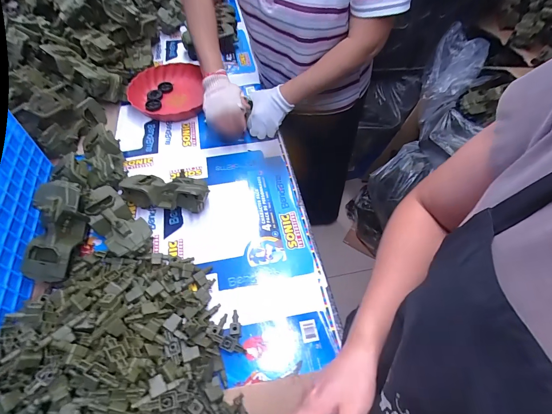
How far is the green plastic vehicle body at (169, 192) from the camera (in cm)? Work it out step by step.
Edge pixels: (119, 188), (207, 196)
Real size ≈ 19.1 cm
Size in pixels = sqrt((207 - 119)^2 + (196 - 188)^2) = 88 px
Focal length ≈ 290 px
Distance from the camera = focal length * real size / size in pixels = 290 * 19.1 / 88 = 62.9 cm
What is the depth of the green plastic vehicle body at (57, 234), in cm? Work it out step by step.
Edge pixels: (66, 180), (48, 283)
Real size ≈ 18.7 cm
Size in pixels = sqrt((66 - 48)^2 + (283 - 180)^2) = 105 px
Distance from the camera = focal length * real size / size in pixels = 290 * 18.7 / 105 = 51.6 cm
